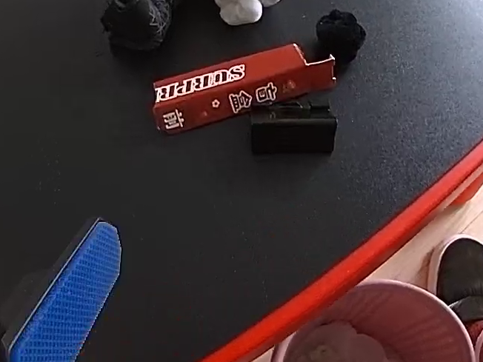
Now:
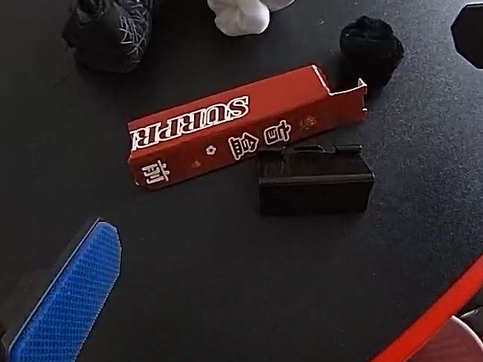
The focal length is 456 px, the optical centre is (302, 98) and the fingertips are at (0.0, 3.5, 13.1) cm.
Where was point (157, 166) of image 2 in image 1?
[174, 115]
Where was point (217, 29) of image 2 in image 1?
[221, 19]
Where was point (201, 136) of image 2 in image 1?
[208, 93]
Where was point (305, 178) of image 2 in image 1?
[285, 120]
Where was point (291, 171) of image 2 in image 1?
[276, 117]
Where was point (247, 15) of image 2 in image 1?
[244, 7]
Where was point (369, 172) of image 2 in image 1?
[333, 118]
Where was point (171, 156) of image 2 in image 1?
[185, 107]
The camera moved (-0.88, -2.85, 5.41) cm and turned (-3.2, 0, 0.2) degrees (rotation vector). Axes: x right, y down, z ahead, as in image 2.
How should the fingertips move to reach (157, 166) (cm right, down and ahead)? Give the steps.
Match in image 1: (174, 115)
Lens distortion: small
Without the rotation = (174, 115) rotated by (3.2, 0, -0.2) degrees = (174, 90)
Disparity in y = 90 - 166 = -76 px
Pixels from centre = 90 - 98 = -8 px
Depth = (focal length * move down - pixels from centre * move ahead) / disparity = (456 * (-2.85) - (-8) * 5.41) / (-76) = (-1299.6 - (-43.28)) / (-76) = -1256.32 / (-76) = 16.5 cm
Right of the camera ≈ -5.5 cm
Down from the camera ≈ 2.6 cm
From the fingertips = (right, down, depth) - fingertips = (-5.5, 2.6, 16.5) - (0.0, 3.5, 13.1) = (-5.5, -0.9, 3.4) cm
Would closing now pinch that exact spot? no
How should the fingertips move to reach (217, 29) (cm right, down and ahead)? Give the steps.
Match in image 1: (221, 19)
Lens distortion: small
Without the rotation = (221, 19) rotated by (3.2, 0, -0.2) degrees = (220, -7)
Disparity in y = -7 - 29 = -36 px
Pixels from centre = -7 - 98 = -105 px
Depth = (focal length * move down - pixels from centre * move ahead) / disparity = (456 * (-2.85) - (-105) * 5.41) / (-36) = (-1299.6 - (-568.05)) / (-36) = -731.55 / (-36) = 20.3 cm
Right of the camera = (x - centre x) * depth / focal length = (217 - 302) * 20.3 / 456 = -3.8 cm
Down from the camera = (y - centre y) * depth / focal length = (29 - 98) * 20.3 / 456 = -3.1 cm
From the fingertips = (right, down, depth) - fingertips = (-3.8, -3.1, 20.3) - (0.0, 3.5, 13.1) = (-3.8, -6.6, 7.2) cm
Would closing now pinch that exact spot? no
